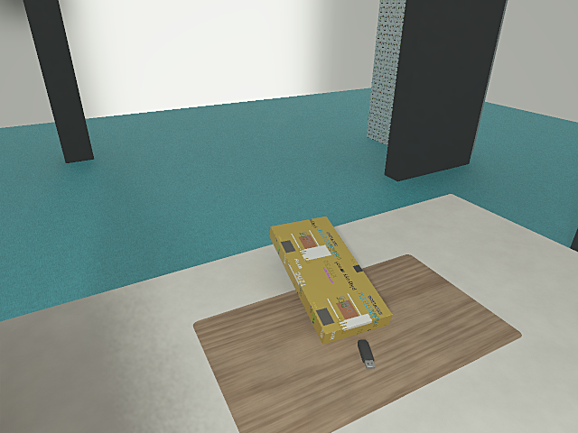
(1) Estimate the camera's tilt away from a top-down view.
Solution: approx. 62°
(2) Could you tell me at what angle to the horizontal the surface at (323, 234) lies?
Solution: approx. 13°
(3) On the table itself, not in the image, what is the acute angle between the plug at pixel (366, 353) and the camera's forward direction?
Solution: approx. 5°
